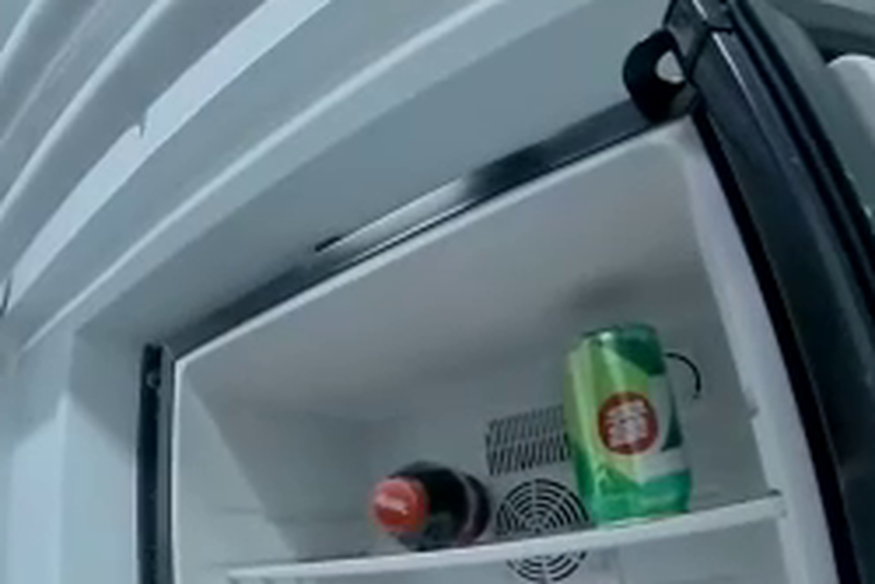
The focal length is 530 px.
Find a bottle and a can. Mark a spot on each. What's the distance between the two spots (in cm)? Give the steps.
Bottle: at (432, 508), depth ≈ 29.9 cm
Can: at (631, 466), depth ≈ 26.5 cm
Gap in the image plane ≈ 11.1 cm
Depth gap = 29.9 − 26.5 = 3.4 cm
Distance = √(gap in the image plane² + depth gap²) = √(11.1² + 3.4²) = 11.6 cm
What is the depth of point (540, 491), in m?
0.407
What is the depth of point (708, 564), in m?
0.333
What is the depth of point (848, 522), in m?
0.125
